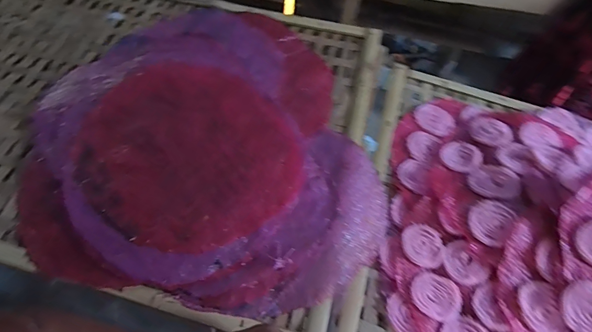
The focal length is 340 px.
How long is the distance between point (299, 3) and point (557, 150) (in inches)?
44.38

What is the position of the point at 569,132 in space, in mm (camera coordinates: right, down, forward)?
(543, -67, 719)

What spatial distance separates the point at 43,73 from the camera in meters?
0.63

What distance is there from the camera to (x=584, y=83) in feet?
3.90

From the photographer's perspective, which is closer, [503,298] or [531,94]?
[503,298]

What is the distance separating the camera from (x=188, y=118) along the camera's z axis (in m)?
0.56

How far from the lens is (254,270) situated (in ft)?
1.57

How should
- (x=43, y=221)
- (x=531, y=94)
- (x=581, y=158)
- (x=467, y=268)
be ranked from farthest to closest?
(x=531, y=94) → (x=581, y=158) → (x=467, y=268) → (x=43, y=221)

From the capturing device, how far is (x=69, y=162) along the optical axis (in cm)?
51.4

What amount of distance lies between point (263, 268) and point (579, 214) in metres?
0.47

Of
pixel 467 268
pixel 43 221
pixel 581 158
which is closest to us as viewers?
pixel 43 221

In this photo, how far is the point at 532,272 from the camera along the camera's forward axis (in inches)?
20.79

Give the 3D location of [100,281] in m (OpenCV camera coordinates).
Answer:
(-0.266, 0.157, 0.452)

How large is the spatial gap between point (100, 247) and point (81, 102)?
0.27 m

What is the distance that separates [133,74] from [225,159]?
0.848 feet

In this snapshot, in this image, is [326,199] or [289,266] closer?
[289,266]

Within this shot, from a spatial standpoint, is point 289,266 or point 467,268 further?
point 467,268

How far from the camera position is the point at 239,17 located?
0.72m

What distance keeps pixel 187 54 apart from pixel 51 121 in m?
0.26

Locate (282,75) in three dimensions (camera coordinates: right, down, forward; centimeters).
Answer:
(-2.7, -17.1, 65.4)

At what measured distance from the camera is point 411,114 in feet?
2.33

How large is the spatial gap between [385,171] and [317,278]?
24.6 centimetres

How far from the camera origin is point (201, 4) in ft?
2.43
